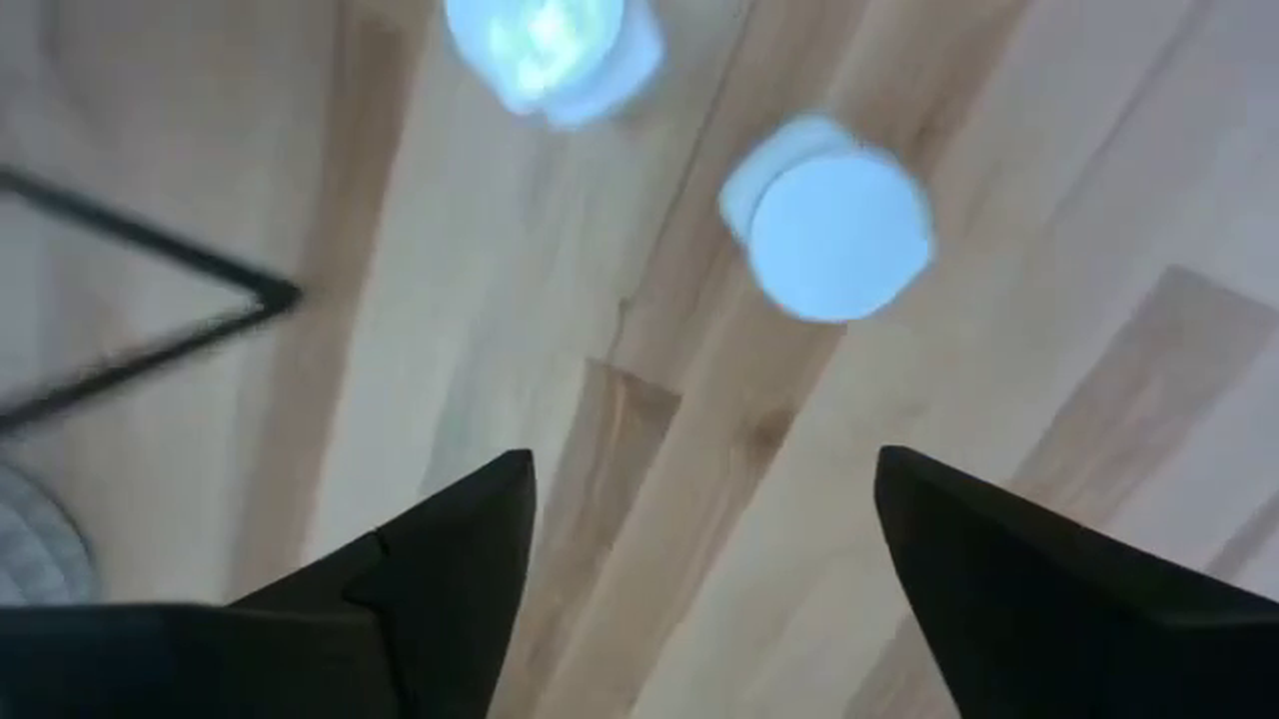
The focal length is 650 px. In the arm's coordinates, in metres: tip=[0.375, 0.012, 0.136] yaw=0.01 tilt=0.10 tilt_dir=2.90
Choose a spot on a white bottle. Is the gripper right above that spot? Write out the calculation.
White bottle: at (824, 202)
Where the gripper would land: (710, 298)
Gap right in the image ≈ 0.024 m
Gap up in the image ≈ 0.042 m
Image right, in the arm's axes = (cos(yaw), sin(yaw)) = (cos(0.01), sin(0.01)) = (1.000, 0.010)
Image up, in the arm's axes = (-sin(yaw), cos(yaw)) = (-0.010, 1.000)
Move = gap right · image right + gap up · image up = 0.024 · (1.000, 0.010) + 0.042 · (-0.010, 1.000) = (0.024, 0.042) m
New position = tip + move = (0.375, 0.012) + (0.024, 0.042) = (0.399, 0.054) m
Length of the move = √(0.024² + 0.042²) = 0.048 m
Lined up (within 0.02 m)? 0.048 ≥ 0.02, so no
